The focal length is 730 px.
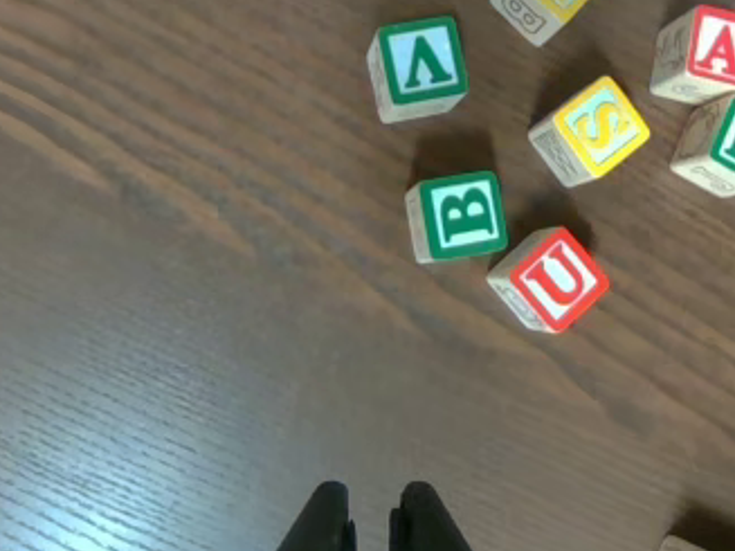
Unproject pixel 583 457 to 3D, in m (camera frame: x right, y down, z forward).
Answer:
(0.091, 0.077, 0.309)

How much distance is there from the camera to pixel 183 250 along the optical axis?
0.952 feet

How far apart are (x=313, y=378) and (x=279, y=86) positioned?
0.391ft

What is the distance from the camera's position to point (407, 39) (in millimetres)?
272

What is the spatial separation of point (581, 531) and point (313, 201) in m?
0.178

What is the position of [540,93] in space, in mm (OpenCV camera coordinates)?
(73, -77, 309)

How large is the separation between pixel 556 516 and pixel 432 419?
2.66 inches

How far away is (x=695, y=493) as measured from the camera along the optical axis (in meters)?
0.315

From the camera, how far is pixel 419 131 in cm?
30.2

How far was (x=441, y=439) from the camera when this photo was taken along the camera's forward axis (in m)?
0.302

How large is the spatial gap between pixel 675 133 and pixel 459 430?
6.25 inches

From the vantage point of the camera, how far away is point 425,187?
0.893ft

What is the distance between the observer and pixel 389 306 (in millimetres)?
300

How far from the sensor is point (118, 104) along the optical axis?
0.288 meters

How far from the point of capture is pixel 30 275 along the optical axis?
0.929 ft

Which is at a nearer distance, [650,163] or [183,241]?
[183,241]

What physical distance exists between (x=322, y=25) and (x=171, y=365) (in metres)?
0.150

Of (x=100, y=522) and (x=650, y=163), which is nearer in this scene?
(x=100, y=522)

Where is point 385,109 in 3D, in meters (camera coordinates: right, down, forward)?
(0.007, -0.066, 0.288)
